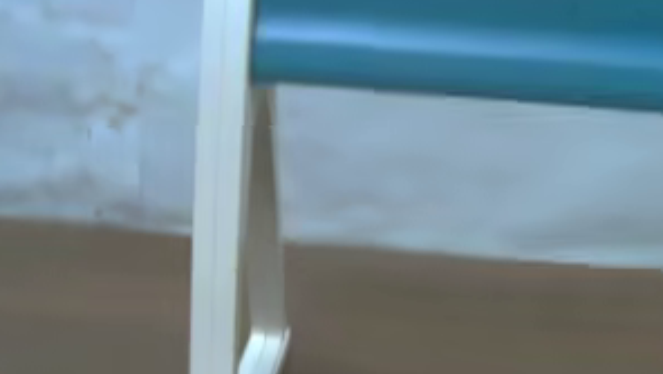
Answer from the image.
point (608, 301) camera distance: 56cm
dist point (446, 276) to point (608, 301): 13cm
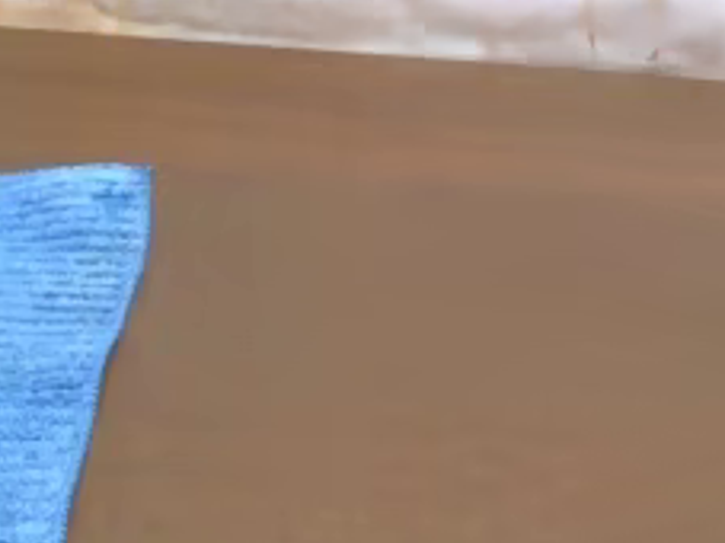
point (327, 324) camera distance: 40cm
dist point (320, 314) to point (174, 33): 27cm
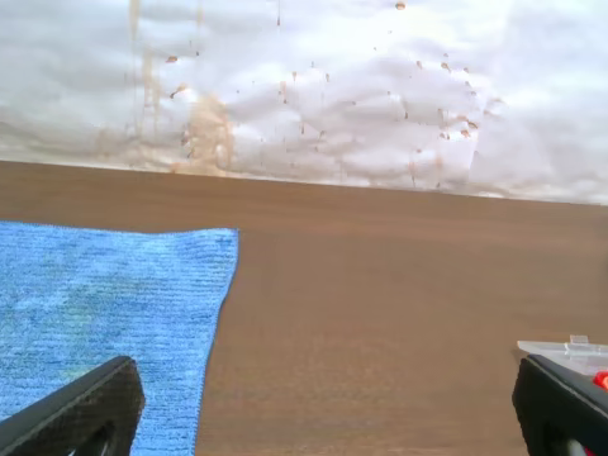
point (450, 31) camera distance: 53cm
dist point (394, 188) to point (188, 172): 31cm
